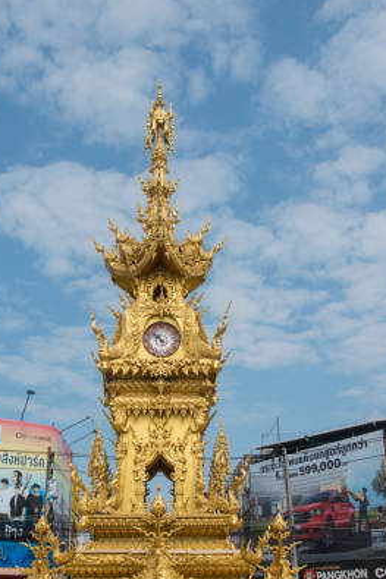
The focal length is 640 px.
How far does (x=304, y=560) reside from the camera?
45.9 m

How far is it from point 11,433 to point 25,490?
185 inches

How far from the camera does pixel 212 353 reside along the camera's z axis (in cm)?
2045

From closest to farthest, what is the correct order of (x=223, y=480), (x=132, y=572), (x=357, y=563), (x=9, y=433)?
1. (x=132, y=572)
2. (x=223, y=480)
3. (x=357, y=563)
4. (x=9, y=433)

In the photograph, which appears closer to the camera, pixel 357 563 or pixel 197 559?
pixel 197 559

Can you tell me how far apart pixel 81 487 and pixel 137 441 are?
227 centimetres

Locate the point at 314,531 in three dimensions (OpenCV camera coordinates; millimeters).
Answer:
(9317, 18494, 47745)

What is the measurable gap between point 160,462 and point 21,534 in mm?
30574

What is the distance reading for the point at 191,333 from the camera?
20.8 m

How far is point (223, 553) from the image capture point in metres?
16.8

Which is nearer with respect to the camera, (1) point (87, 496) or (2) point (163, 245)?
(1) point (87, 496)

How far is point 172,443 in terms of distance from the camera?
19268mm

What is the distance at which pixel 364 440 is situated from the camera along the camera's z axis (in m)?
47.1

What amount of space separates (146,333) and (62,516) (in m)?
36.4

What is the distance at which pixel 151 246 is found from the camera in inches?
847

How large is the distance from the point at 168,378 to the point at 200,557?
5.72m

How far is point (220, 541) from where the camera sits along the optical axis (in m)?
17.5

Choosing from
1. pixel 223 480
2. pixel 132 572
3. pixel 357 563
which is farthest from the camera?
pixel 357 563

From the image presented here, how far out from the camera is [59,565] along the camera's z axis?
618 inches

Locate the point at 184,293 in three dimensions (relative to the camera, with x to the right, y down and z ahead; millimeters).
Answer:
(-317, 175, 22272)

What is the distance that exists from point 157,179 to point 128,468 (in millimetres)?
10478

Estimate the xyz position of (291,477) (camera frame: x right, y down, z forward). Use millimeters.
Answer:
(8073, 15427, 51623)

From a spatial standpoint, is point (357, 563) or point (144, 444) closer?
point (144, 444)
